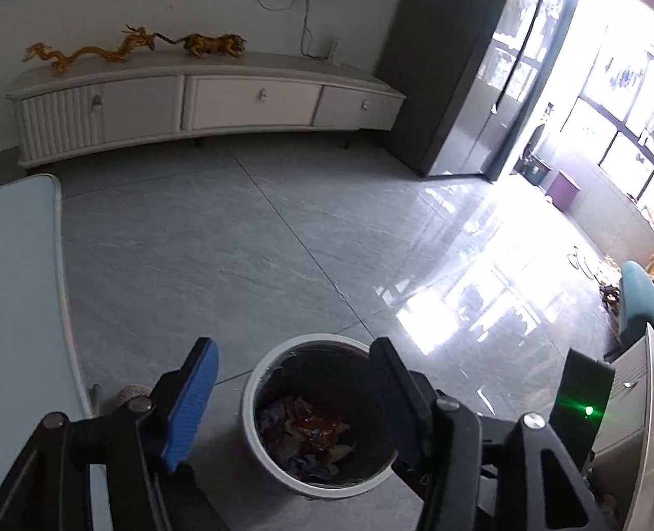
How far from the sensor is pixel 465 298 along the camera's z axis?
3.575 ft

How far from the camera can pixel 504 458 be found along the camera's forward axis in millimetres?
67

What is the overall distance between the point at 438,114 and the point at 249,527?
1806 mm

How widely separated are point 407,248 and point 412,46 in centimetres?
119.8

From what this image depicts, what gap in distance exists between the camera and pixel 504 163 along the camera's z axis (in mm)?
2075

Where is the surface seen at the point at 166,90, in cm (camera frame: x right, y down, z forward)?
(-53.0, -60.0, 83.9)

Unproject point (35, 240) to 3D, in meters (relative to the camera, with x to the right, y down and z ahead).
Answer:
(-0.259, -0.022, 0.189)

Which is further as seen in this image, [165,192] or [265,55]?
[265,55]

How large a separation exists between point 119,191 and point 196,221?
33.2 cm

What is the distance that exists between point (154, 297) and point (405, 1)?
194.8cm

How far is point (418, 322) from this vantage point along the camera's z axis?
931 mm

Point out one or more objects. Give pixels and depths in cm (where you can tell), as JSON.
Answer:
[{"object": "white TV cabinet", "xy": [207, 106], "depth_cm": 98.9}, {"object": "grey-clad knee", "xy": [207, 529]}, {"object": "white trash bin", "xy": [250, 427], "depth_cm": 34.1}]

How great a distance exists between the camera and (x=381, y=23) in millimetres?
1407

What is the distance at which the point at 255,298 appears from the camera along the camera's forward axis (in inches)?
31.44

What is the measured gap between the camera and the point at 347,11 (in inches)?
48.93

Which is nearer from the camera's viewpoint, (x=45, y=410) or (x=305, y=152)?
(x=45, y=410)

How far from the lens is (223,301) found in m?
0.758

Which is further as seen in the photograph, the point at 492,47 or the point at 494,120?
the point at 494,120
